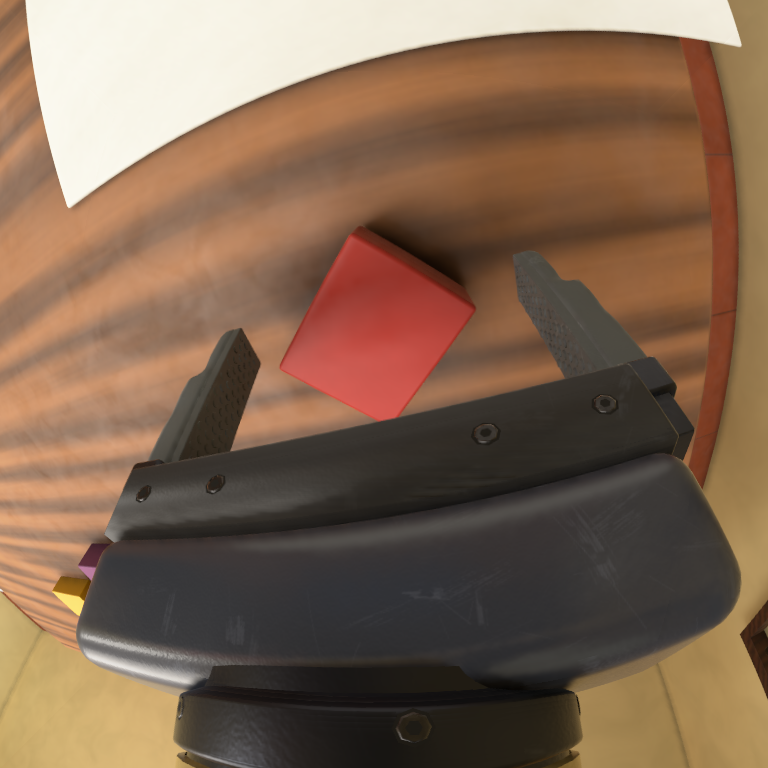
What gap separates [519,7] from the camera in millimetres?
114

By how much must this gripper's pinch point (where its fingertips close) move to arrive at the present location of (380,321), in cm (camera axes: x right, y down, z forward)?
(0.1, 0.3, 1.0)

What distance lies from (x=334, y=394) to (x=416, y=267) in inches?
2.65

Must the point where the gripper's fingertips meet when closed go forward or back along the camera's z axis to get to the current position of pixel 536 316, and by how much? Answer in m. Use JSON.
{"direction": "back", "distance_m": 0.026}

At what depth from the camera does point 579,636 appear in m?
0.034

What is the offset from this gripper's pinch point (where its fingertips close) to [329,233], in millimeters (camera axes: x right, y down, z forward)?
(-23, -42, 23)

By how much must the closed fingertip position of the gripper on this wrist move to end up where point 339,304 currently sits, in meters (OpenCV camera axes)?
(-0.015, -0.004, 0.007)

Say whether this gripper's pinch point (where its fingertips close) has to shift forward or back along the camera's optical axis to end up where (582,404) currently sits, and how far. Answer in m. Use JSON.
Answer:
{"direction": "back", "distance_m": 0.093}

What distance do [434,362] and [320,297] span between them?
0.056m

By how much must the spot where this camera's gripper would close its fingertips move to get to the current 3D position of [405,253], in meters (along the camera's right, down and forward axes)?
(0.012, -0.029, 0.018)

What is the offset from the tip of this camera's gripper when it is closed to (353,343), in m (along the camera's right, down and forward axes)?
(-0.010, 0.012, 0.015)

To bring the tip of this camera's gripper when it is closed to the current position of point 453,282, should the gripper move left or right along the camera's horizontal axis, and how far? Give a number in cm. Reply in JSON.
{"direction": "right", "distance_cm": 3.5}

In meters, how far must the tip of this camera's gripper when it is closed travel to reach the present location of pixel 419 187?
0.064

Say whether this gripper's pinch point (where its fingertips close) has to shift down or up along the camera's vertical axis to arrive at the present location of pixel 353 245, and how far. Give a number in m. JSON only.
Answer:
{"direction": "up", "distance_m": 0.025}

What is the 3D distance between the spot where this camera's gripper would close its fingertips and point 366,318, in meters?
0.010

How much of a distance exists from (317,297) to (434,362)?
0.057 meters

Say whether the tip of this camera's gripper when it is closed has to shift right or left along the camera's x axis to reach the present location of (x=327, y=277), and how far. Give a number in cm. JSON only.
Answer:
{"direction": "left", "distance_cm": 2.0}

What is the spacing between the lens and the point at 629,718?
4.584 feet

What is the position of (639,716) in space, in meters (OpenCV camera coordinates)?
(1.469, 1.911, 1.378)

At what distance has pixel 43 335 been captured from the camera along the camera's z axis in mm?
205
